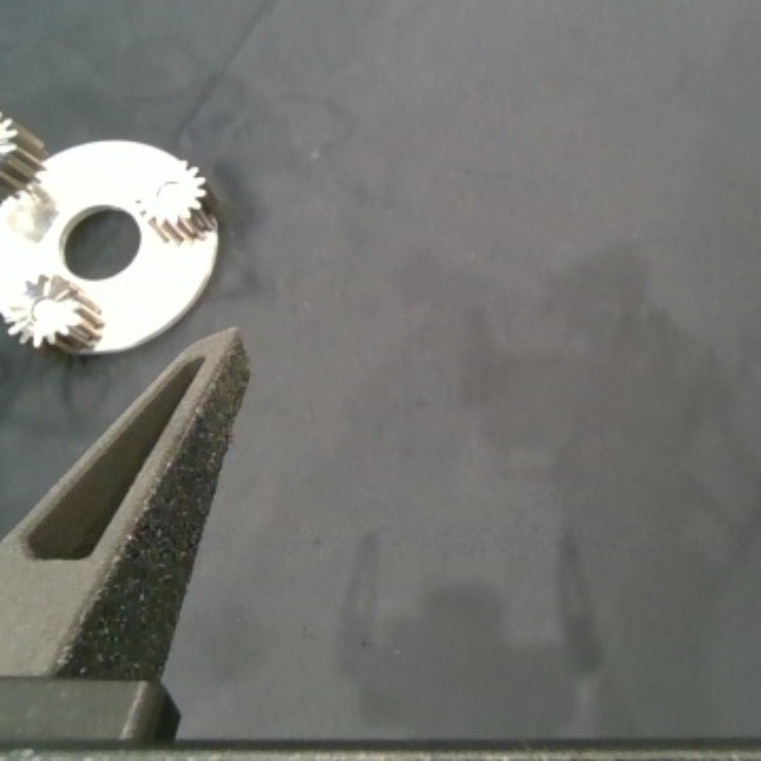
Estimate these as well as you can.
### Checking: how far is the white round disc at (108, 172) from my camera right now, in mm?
around 429 millimeters

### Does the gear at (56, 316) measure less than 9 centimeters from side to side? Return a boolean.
true

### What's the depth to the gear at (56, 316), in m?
around 0.400 meters

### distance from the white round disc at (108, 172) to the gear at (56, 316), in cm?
around 9.9 centimeters

